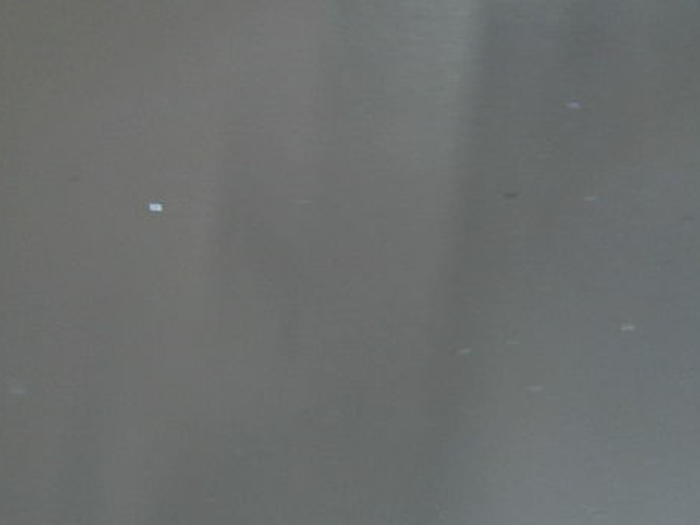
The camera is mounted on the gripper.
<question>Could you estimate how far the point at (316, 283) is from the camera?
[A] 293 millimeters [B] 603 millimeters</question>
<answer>A</answer>
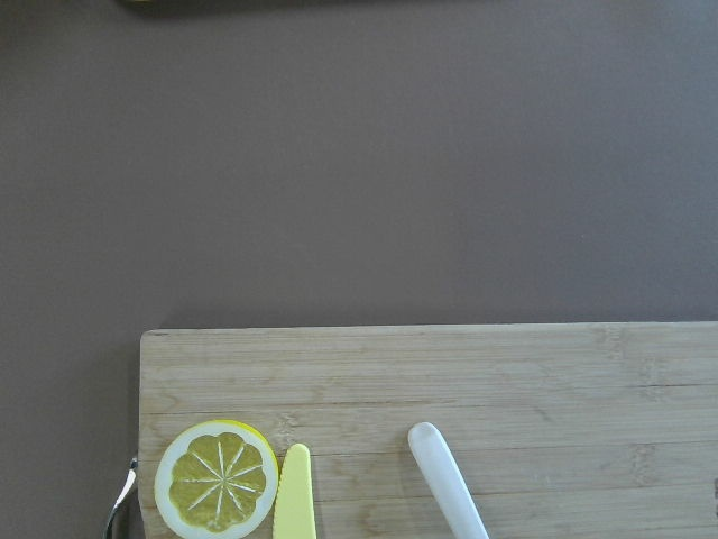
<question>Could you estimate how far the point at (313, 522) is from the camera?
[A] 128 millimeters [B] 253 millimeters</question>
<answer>B</answer>
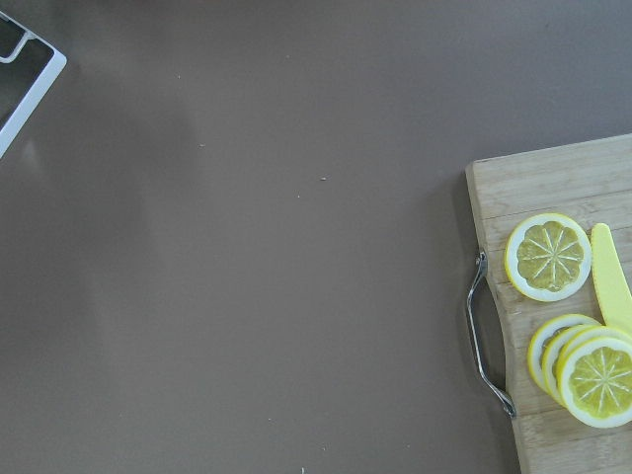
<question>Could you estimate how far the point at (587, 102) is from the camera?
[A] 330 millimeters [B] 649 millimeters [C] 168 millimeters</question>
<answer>A</answer>
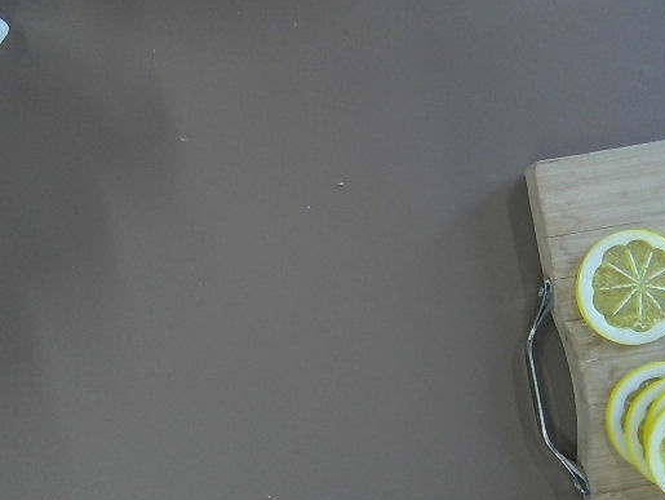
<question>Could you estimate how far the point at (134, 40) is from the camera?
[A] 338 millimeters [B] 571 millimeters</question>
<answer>A</answer>
